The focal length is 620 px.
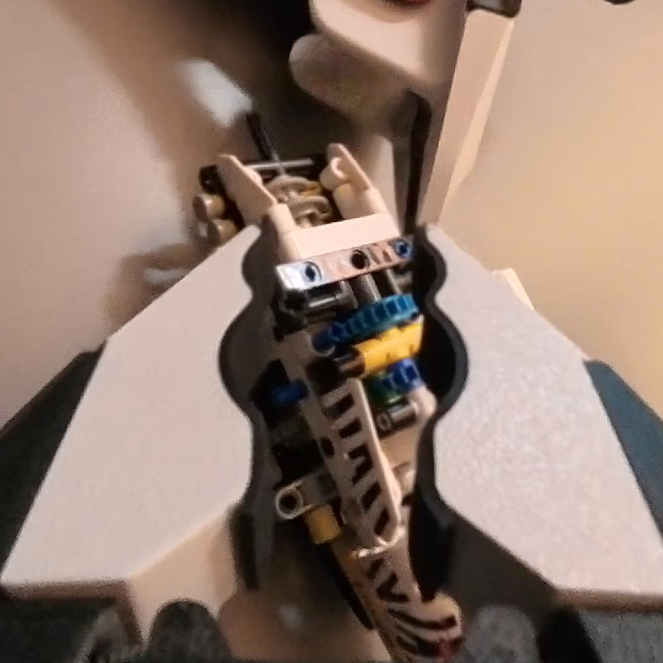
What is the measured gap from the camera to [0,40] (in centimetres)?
17.8

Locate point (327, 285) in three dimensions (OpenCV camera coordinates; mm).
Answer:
(-1, -12, 156)

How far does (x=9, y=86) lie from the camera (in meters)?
0.177

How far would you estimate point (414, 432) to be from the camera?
0.165 m

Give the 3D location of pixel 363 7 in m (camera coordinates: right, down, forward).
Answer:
(0.010, -0.096, 0.176)

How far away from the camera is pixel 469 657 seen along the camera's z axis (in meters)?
0.060

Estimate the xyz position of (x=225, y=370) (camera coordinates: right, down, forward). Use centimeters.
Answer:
(-1.5, 0.5, 9.3)

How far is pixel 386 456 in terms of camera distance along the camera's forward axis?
15.9 cm

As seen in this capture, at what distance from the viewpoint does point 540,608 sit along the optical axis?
0.215 ft

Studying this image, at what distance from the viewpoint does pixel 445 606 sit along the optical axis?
157mm

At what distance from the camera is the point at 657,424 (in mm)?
82

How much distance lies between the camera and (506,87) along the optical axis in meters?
0.307
